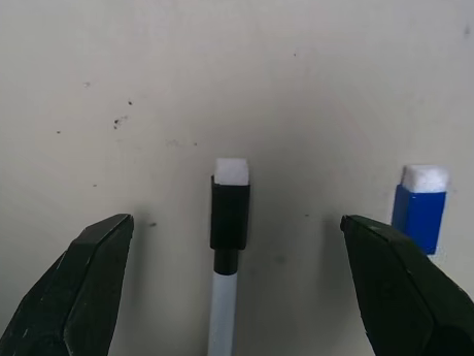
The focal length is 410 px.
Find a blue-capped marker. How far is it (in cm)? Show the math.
Location: (420, 194)
Endpoints: (395, 203), (442, 212)
Size in pixels = √((442 - 395)² + (212 - 203)²) = 48 px
True size ≈ 1.6 cm
Distance = focal length · true size / size in pixels = 410 · 1.6 / 48 = 13.7 cm
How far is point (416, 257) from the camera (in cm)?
9.2
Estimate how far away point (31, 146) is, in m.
0.146
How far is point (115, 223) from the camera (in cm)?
11.7
